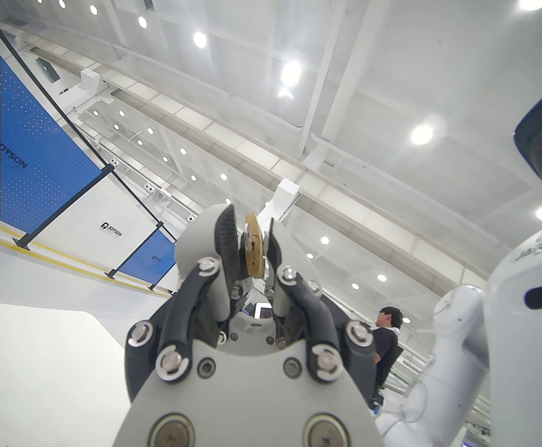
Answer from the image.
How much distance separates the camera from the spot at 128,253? Along the camera's viewing axis, the spot at 128,253 is 8.9 feet out.
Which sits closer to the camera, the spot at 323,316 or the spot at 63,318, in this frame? Of the spot at 323,316 and the spot at 63,318, the lower depth value goes to the spot at 323,316.
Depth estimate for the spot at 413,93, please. The picture puts the spot at 413,93 at a depth of 9.1 feet.
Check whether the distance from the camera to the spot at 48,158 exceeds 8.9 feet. No
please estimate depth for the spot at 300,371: The distance between the lens and the spot at 300,371 is 0.2 feet.
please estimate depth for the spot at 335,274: The spot at 335,274 sits 20.6 feet from the camera.
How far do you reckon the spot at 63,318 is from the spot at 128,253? The vector from the spot at 63,318 to the spot at 128,253 has a length of 8.6 feet.
